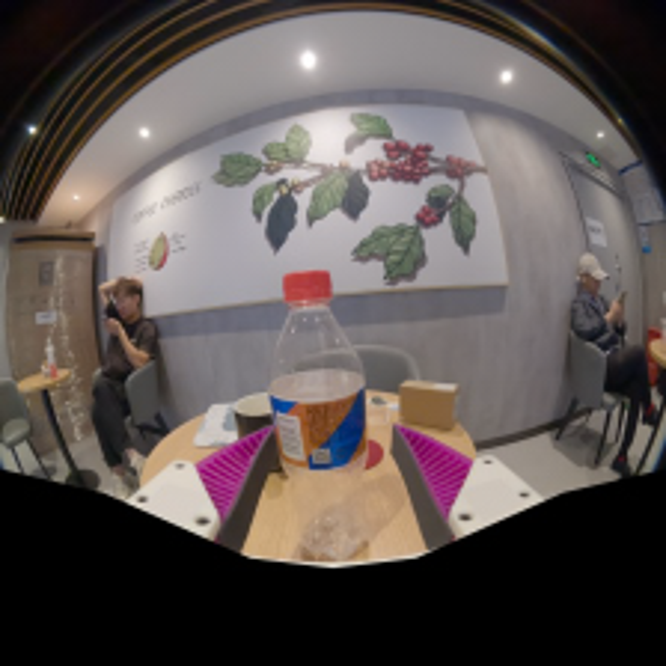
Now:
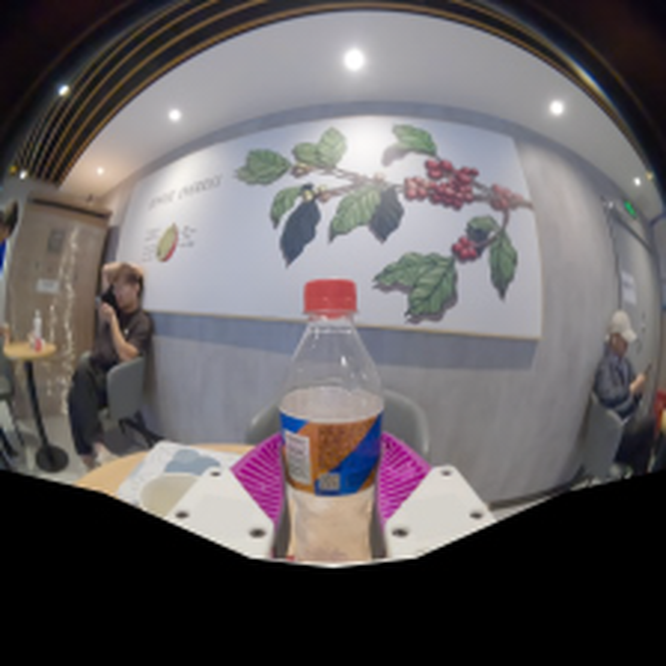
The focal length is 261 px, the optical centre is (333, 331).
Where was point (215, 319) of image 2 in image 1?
[217, 311]
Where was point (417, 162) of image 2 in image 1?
[376, 145]
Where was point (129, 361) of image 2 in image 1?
[143, 366]
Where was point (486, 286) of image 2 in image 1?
[450, 245]
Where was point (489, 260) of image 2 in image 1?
[450, 222]
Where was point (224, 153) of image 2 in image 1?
[198, 160]
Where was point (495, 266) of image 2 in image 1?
[456, 227]
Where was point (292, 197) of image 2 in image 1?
[270, 192]
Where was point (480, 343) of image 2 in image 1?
[452, 294]
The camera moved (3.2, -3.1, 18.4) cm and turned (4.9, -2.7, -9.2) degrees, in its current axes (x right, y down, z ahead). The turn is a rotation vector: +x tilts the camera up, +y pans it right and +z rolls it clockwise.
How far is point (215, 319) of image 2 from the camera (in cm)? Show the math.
Match in image 1: (217, 311)
Lens distortion: too large to triangulate
Depth by eye ≈ 130.5 cm
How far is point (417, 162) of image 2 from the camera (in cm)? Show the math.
Match in image 1: (376, 145)
Lens distortion: too large to triangulate
Depth by eye ≈ 104.6 cm
